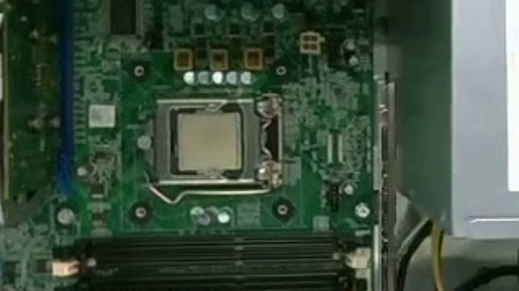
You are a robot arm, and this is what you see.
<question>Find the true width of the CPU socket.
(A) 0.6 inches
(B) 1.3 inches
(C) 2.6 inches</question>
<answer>(C) 2.6 inches</answer>
